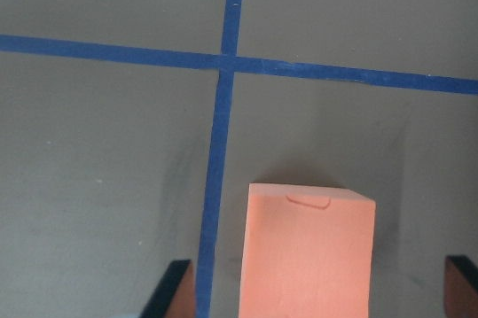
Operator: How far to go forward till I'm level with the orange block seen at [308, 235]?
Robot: Approx. 0.030 meters.
